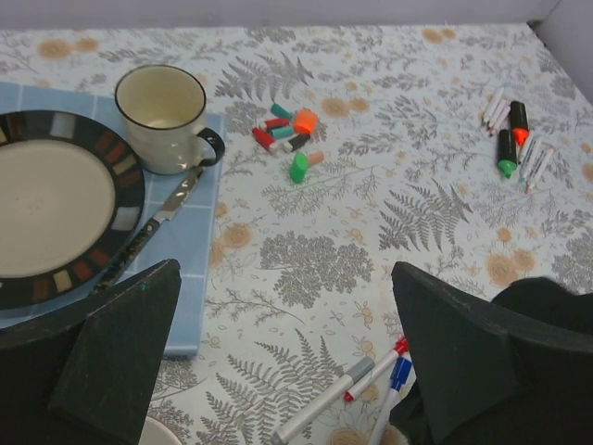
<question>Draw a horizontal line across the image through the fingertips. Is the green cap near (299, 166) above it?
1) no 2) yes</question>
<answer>2</answer>
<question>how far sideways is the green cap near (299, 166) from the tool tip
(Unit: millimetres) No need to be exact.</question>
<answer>12 millimeters to the right</answer>
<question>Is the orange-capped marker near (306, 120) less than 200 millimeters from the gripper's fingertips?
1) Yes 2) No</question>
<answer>2</answer>
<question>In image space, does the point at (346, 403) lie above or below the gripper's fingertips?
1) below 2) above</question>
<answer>1</answer>
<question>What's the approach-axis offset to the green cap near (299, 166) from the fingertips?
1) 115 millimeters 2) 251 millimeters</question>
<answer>2</answer>
